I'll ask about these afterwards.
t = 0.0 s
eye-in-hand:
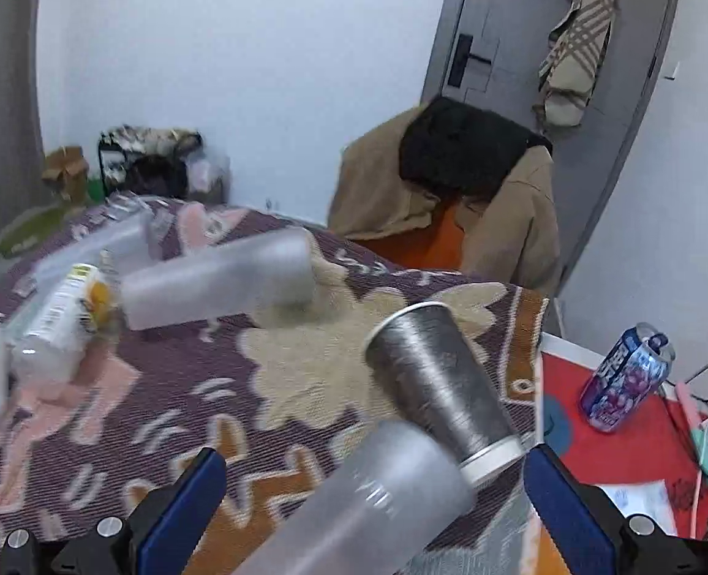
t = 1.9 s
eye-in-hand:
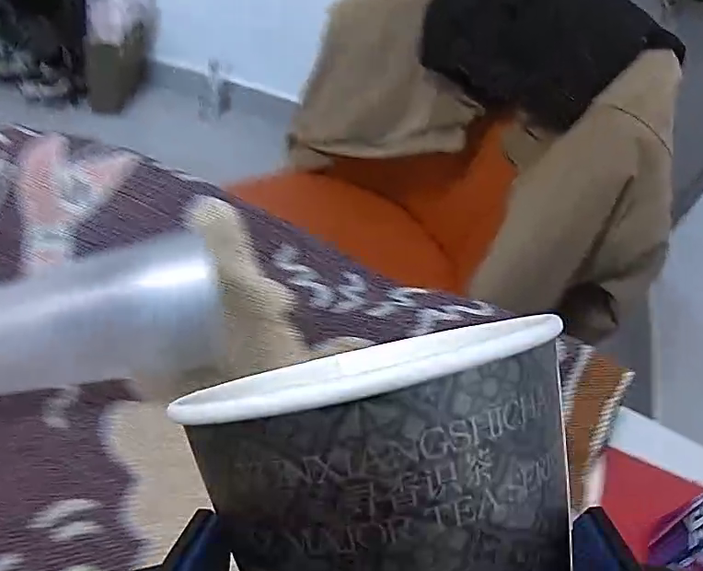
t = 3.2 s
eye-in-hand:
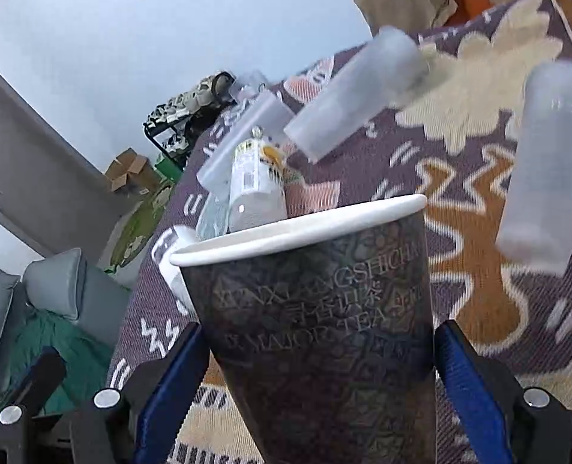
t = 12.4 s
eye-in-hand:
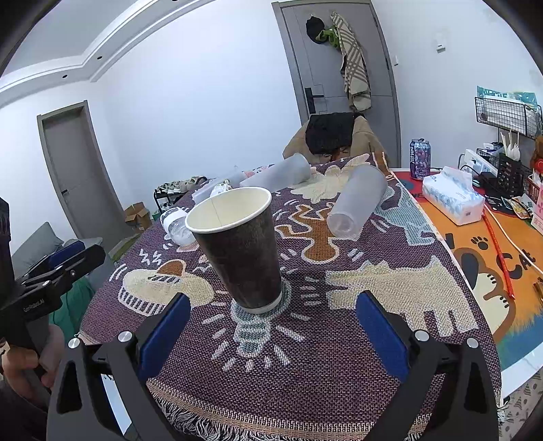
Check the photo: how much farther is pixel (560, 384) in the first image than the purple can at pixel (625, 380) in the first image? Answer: 8.7 centimeters
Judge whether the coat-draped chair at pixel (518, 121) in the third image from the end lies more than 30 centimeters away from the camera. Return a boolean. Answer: True
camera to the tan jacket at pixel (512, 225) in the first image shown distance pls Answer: 67.9 centimeters
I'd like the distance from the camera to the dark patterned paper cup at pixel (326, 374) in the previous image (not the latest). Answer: 8.9 centimeters
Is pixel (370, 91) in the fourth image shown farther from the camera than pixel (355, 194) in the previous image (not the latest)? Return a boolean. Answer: True
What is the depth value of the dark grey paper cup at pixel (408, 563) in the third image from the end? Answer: 8.2 centimeters
